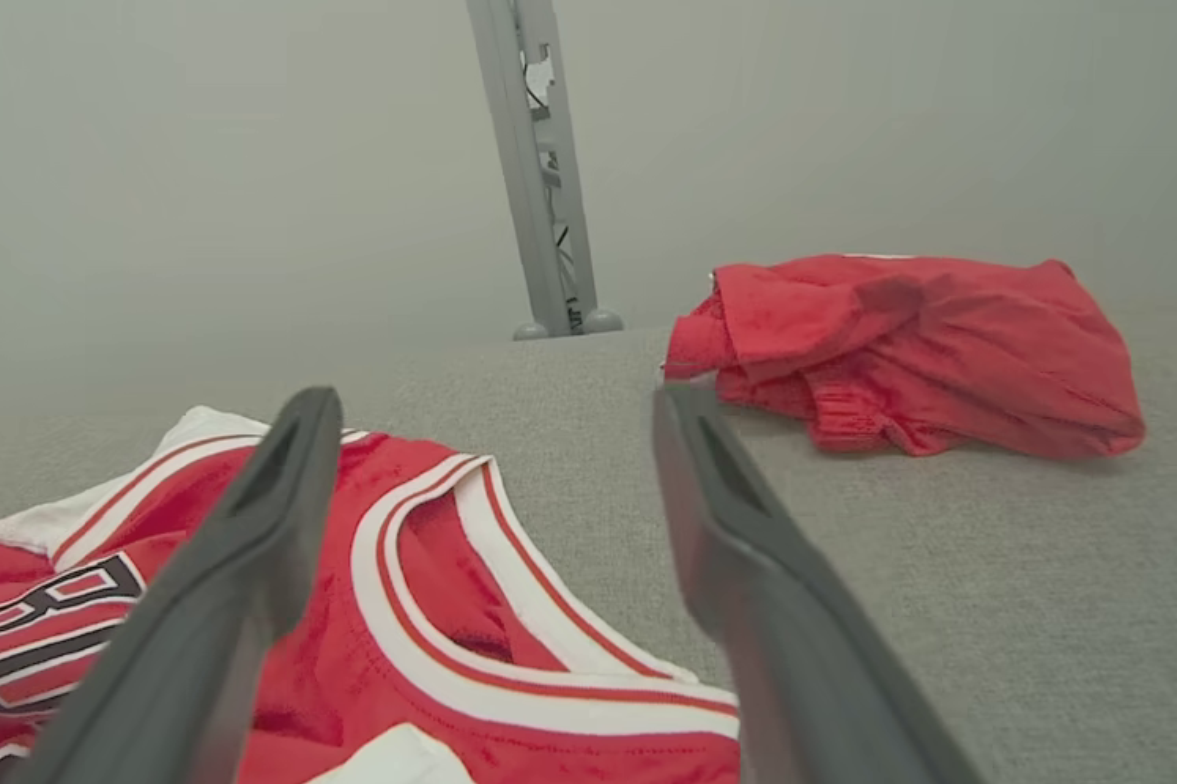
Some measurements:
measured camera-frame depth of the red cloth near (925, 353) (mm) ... 295
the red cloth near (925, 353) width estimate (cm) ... 7.5
